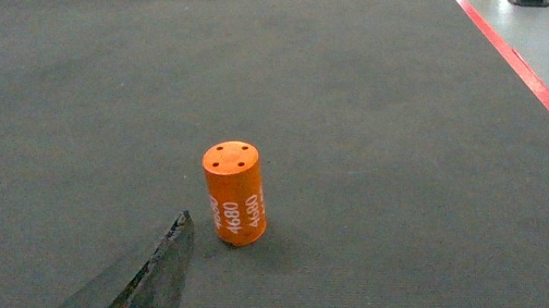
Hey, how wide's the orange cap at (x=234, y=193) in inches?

About 1.6 in

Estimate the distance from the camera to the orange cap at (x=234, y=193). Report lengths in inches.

About 13.4 in

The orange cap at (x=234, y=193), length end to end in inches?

About 3.5 in

